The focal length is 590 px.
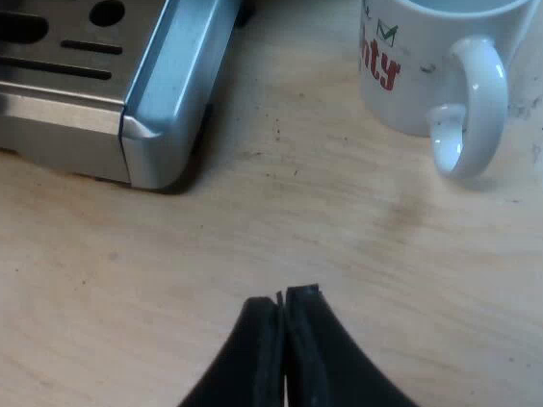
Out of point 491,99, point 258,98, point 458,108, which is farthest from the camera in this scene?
point 258,98

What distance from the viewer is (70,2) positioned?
0.325 meters

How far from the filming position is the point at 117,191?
33.4 cm

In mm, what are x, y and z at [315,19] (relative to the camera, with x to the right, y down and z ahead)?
(28, -117, 376)

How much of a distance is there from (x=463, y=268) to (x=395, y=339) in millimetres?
51

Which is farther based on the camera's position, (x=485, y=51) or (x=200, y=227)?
(x=200, y=227)

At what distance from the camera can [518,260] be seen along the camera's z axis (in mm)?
298

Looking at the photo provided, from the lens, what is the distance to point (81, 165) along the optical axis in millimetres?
323

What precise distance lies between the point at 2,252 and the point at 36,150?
0.193ft

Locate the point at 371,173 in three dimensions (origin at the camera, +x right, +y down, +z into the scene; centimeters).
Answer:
(5.5, -1.7, 32.6)

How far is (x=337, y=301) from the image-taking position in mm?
297

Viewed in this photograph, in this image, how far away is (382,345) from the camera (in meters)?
0.286

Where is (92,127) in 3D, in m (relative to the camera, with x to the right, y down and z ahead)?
(-0.088, -0.038, 0.293)

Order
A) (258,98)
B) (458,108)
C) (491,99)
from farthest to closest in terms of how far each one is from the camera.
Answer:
1. (258,98)
2. (458,108)
3. (491,99)

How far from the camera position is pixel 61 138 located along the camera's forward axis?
306mm

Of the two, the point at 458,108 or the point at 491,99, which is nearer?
the point at 491,99

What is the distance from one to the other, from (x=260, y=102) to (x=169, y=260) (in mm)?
110

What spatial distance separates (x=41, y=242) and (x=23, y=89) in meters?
0.083

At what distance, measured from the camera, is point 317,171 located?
33.0 centimetres

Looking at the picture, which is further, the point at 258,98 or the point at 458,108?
the point at 258,98

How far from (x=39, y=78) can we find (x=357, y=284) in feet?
0.632

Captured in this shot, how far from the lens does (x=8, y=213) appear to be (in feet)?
1.097

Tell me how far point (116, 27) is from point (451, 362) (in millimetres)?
240
